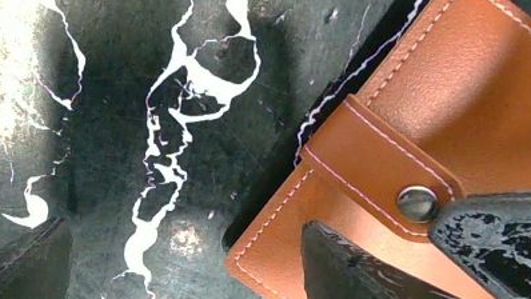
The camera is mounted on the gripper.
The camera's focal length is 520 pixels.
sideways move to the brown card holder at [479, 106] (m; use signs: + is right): +0.08
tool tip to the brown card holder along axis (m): 0.02
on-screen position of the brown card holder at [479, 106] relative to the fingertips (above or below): above
